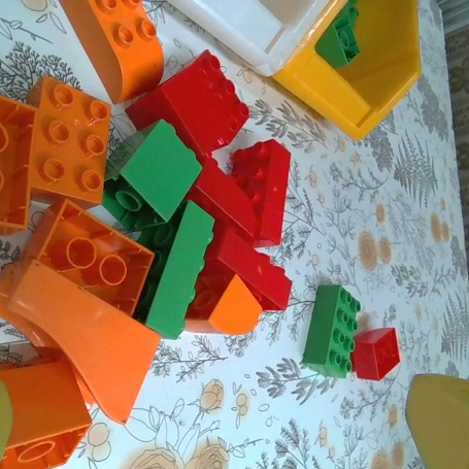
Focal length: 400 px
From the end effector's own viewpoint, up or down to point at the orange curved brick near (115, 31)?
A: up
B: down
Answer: A
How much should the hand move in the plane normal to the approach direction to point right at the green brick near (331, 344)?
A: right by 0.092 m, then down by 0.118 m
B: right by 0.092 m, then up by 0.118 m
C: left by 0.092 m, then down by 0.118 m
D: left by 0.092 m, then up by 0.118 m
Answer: A
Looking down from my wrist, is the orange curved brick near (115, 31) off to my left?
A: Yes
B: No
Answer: A
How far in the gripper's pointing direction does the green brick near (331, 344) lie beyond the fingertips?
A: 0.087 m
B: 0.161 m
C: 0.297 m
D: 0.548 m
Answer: B
